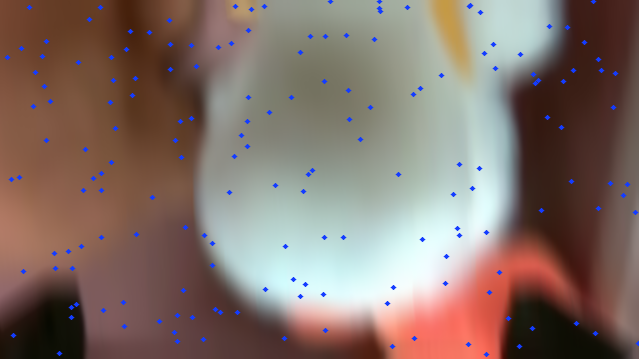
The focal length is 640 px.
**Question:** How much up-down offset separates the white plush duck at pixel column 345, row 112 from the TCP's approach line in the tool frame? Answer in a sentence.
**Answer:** Seen from the wrist camera, the white plush duck at pixel column 345, row 112 sits off the gripper axis vertically, at 0.8 cm up.

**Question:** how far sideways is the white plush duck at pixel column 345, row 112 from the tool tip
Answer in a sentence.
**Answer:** The sideways correction needed to align the end effector with the white plush duck at pixel column 345, row 112 is 1.4 cm right.

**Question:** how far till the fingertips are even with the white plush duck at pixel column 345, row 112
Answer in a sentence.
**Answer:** The fingertips would come level with the white plush duck at pixel column 345, row 112 after a forward move of 5.3 cm.

